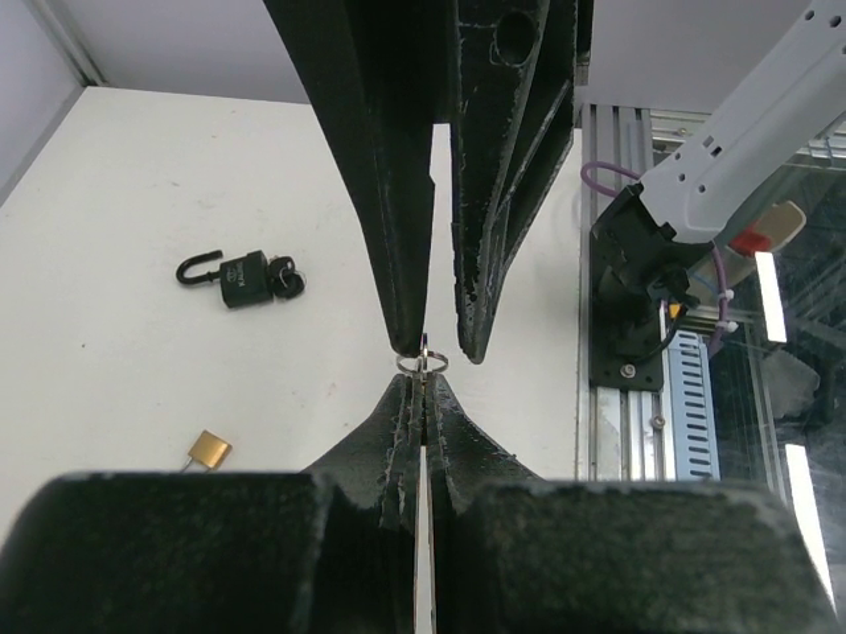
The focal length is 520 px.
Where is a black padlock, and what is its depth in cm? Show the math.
Position in the image: (247, 280)
Opposite edges: (177, 277), (304, 281)
Span in pixels = √((304 − 177)² + (281 − 277)²) = 127 px
Physical span ≈ 14.4 cm
Depth = focal length × physical span / span in pixels = 520 × 14.4 / 127 = 59.0 cm
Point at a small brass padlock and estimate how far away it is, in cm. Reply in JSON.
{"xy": [206, 451], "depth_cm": 46.9}
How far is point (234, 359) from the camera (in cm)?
52.5
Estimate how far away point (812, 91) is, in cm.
31.2
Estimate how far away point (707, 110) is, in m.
0.681
